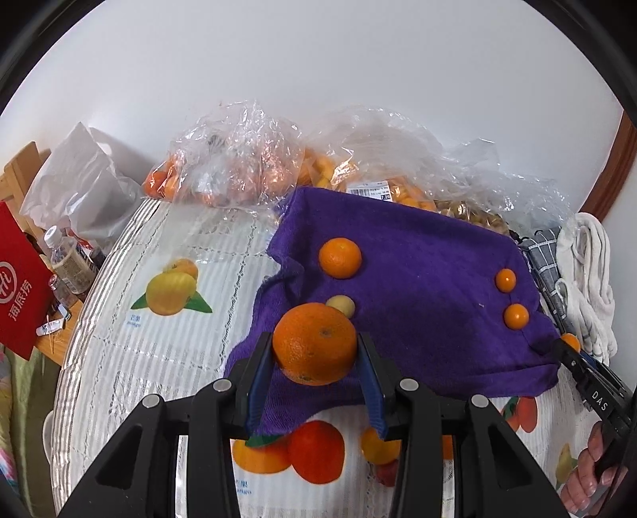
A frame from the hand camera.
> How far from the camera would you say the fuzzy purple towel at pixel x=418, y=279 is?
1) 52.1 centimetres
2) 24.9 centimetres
2
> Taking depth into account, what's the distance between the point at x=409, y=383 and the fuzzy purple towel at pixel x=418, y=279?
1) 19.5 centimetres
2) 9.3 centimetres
1
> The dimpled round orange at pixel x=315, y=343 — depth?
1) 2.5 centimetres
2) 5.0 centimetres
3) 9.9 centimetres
3
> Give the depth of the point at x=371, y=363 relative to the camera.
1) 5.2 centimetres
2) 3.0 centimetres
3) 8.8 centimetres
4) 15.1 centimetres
3
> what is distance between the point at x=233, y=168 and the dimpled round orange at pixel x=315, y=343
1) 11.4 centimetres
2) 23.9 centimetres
2
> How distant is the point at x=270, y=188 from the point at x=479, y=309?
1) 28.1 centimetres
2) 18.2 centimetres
1
